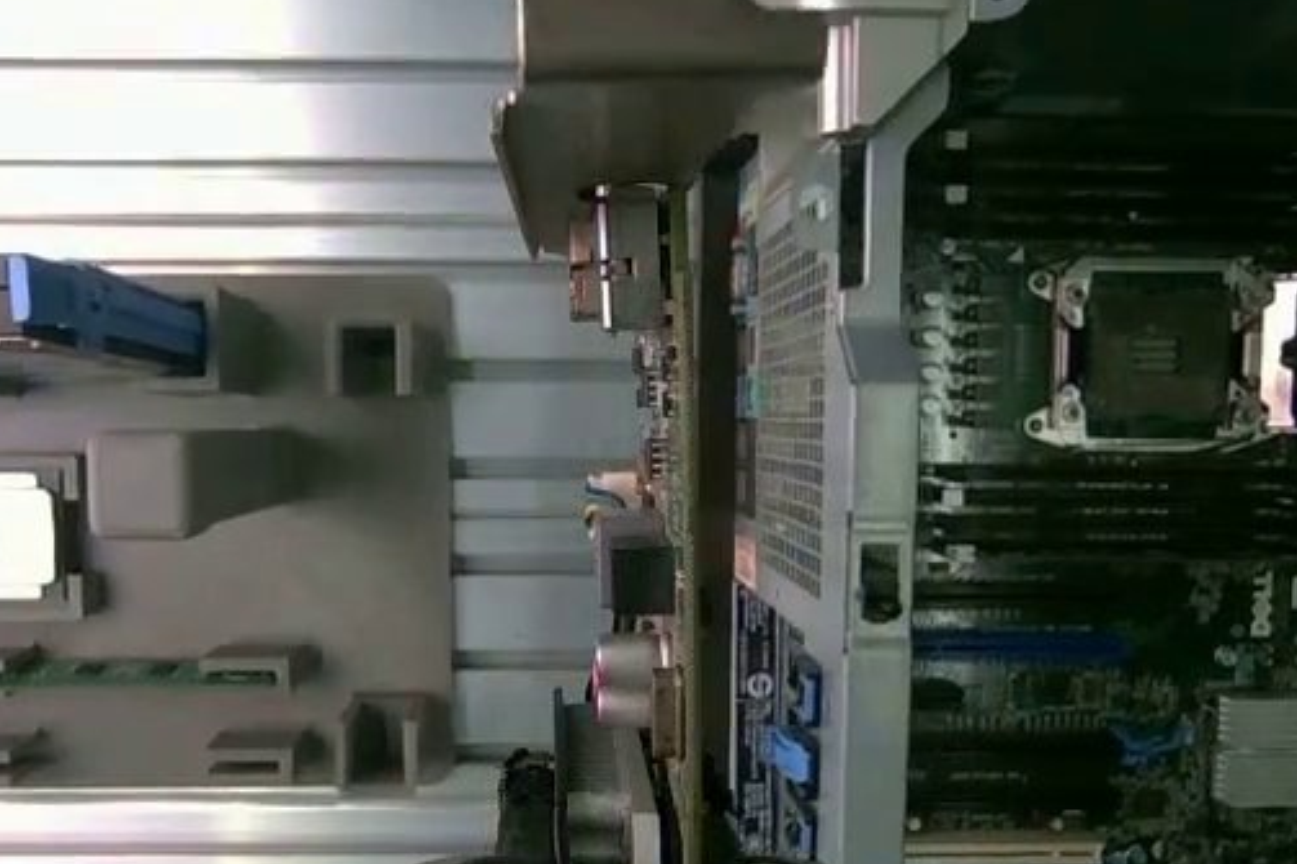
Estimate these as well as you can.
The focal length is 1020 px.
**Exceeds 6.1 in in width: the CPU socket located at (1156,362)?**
no

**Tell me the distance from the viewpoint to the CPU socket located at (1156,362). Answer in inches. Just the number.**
15.6

